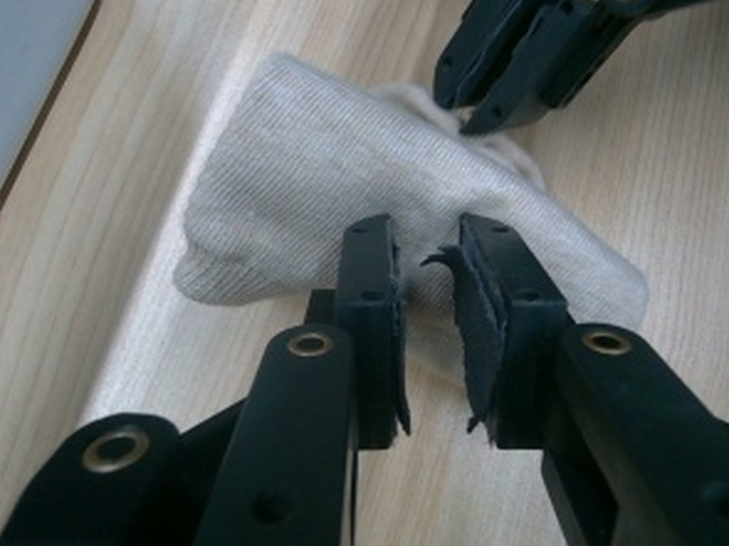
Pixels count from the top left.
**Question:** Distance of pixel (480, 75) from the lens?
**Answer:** About 13.0 cm.

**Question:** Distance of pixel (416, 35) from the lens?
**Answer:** About 16.5 cm.

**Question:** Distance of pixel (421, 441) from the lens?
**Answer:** About 13.7 cm.

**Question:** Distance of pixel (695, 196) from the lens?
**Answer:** About 15.2 cm.

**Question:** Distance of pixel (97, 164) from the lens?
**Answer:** About 15.6 cm.

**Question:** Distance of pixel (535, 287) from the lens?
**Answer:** About 7.6 cm.

